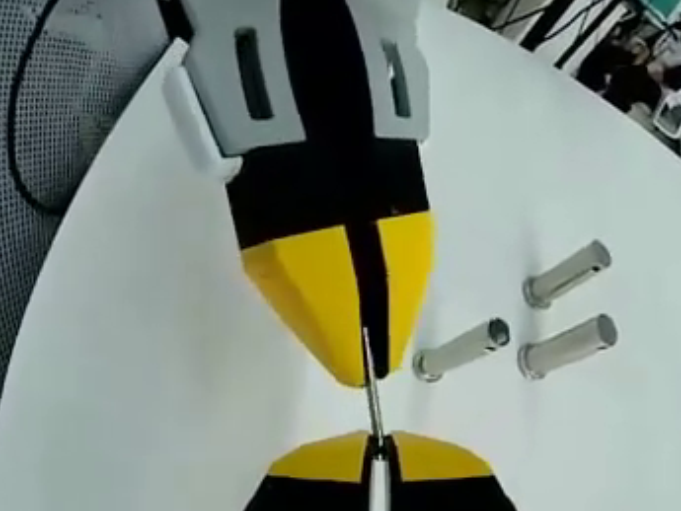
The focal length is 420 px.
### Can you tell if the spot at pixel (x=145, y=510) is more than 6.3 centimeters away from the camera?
yes

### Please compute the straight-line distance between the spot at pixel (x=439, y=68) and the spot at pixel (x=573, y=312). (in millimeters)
~252 millimeters

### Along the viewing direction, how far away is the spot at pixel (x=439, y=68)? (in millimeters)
~363 millimeters

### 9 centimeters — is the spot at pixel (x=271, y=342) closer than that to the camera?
no

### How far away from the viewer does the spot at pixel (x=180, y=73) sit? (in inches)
~3.4 inches

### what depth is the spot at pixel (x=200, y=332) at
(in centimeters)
~18.6 centimeters

